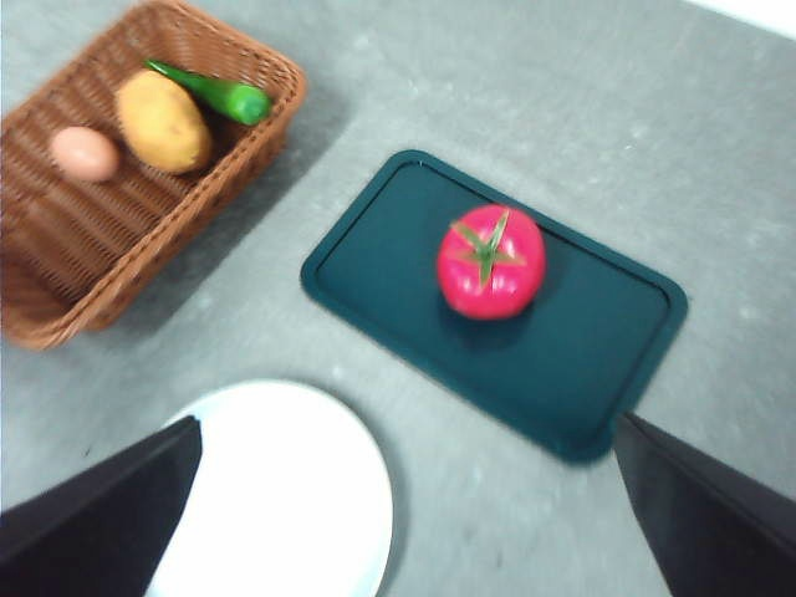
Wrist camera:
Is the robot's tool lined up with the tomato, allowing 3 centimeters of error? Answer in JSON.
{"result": false}
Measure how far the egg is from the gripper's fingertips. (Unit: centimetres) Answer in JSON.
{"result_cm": 43.4}
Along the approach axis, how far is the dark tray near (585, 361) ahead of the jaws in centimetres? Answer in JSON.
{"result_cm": 25.7}
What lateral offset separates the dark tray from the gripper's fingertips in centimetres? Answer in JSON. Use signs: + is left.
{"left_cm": -12.8}
